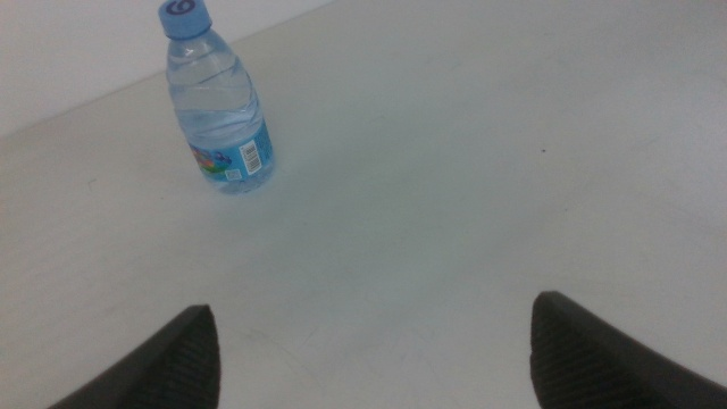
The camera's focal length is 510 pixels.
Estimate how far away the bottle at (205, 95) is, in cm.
37.8
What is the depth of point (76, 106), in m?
0.562
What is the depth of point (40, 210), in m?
0.479
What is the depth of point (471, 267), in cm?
39.3
